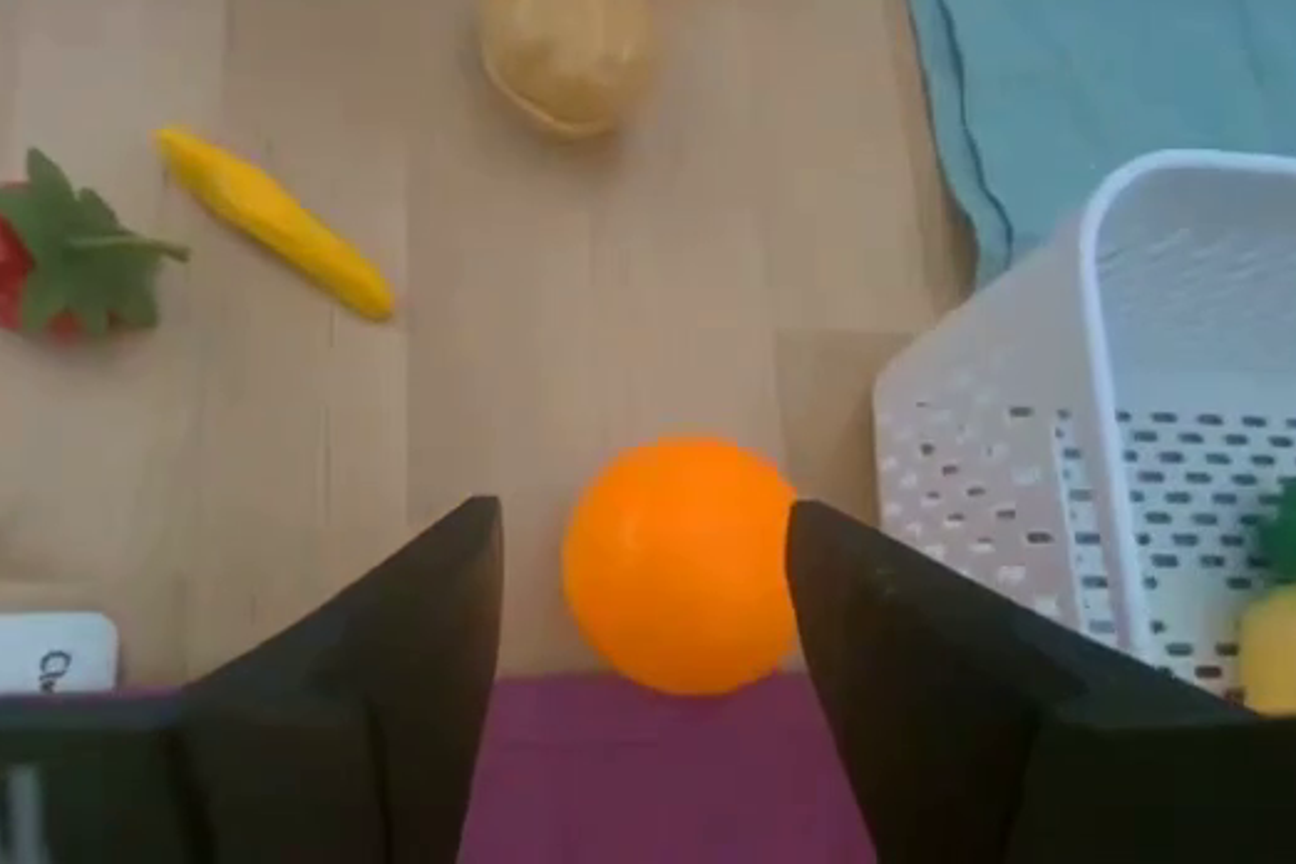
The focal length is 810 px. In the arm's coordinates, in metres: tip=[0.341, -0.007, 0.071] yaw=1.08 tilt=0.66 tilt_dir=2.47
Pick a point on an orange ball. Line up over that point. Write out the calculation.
Orange ball: at (674, 582)
Spot straight below the gripper: (593, 581)
Gap right in the image ≈ 0.014 m
Gap up in the image ≈ -0.001 m
Image right, in the arm's axes = (cos(yaw), sin(yaw)) = (cos(1.08), sin(1.08)) = (0.471, 0.882)
Image up, in the arm's axes = (-sin(yaw), cos(yaw)) = (-0.882, 0.471)
Move = gap right × image right + gap up × image up = 0.014 × (0.471, 0.882) + (-0.001) × (-0.882, 0.471) = (0.007, 0.012) m
New position = tip + move = (0.341, -0.007) + (0.007, 0.012) = (0.348, 0.005) m
Length of the move = √(0.007² + 0.012²) = 0.014 m
Already lined up (within 0.02 m)? 0.014 < 0.02, so yes
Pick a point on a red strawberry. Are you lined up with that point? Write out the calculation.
Red strawberry: at (50, 269)
Spot straight below the gripper: (593, 581)
Gap right in the image ≈ -0.112 m
Gap up in the image ≈ 0.060 m
Image right, in the arm's axes = (cos(yaw), sin(yaw)) = (cos(1.08), sin(1.08)) = (0.471, 0.882)
Image up, in the arm's axes = (-sin(yaw), cos(yaw)) = (-0.882, 0.471)
Move = gap right × image right + gap up × image up = -0.112 × (0.471, 0.882) + 0.060 × (-0.882, 0.471) = (-0.106, -0.071) m
New position = tip + move = (0.341, -0.007) + (-0.106, -0.071) = (0.235, -0.078) m
Length of the move = √((-0.106)² + (-0.071)²) = 0.128 m
Lined up (within 0.02 m)? 0.128 ≥ 0.02, so no
